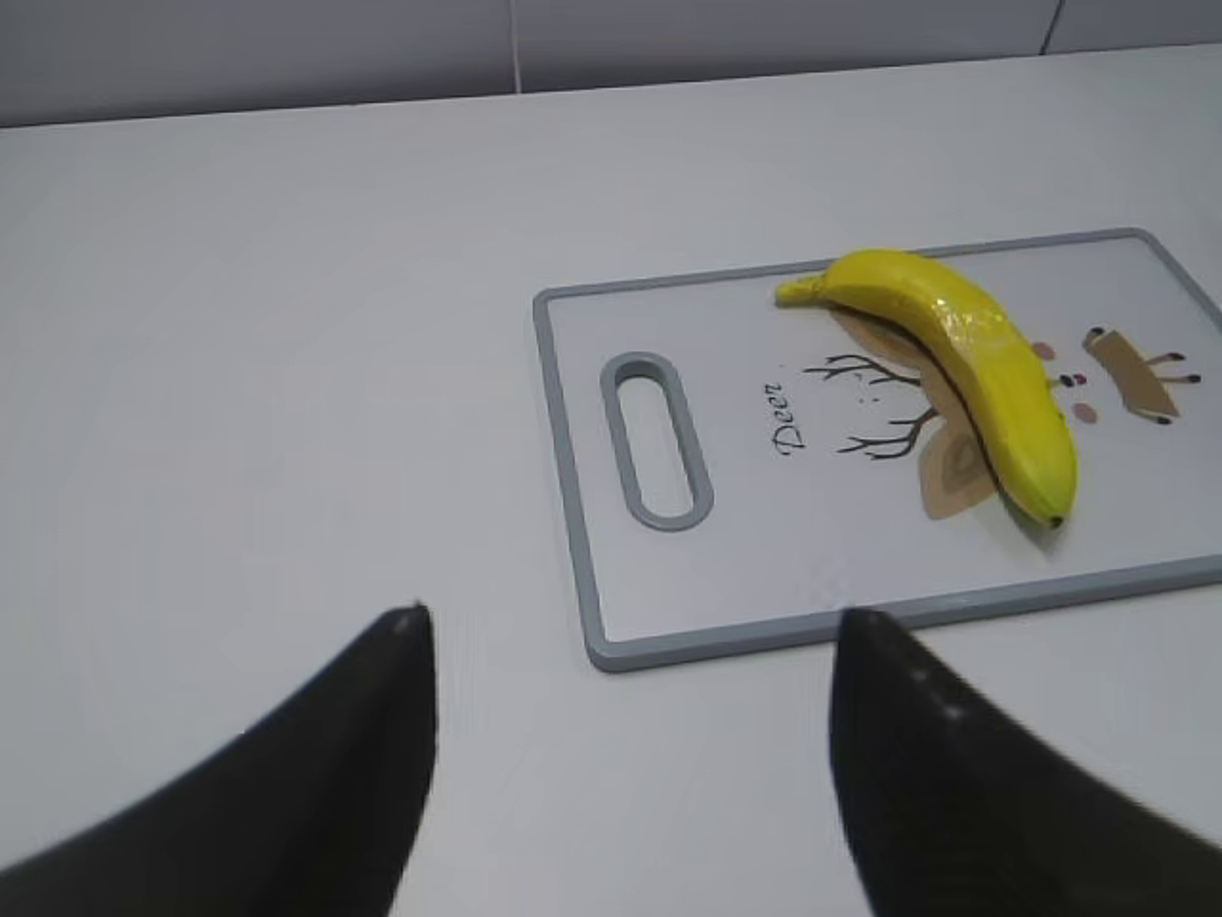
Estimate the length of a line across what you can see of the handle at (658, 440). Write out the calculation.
True size ≈ 4.0 cm
Opposite edges: (615, 453), (694, 430)
Size in the image = √((694 - 615)² + (453 - 430)²) = 82 px
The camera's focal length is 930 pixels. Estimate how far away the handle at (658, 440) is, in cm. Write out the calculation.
Distance = focal length · true size / size in the image = 930 · 4.0 / 82 = 45.4 cm
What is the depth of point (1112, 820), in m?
0.073
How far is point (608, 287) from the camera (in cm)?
51.4
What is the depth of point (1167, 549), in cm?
40.1
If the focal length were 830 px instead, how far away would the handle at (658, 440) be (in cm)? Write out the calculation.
Distance = focal length · true size / size in the image = 830 · 4.0 / 82 = 40.5 cm
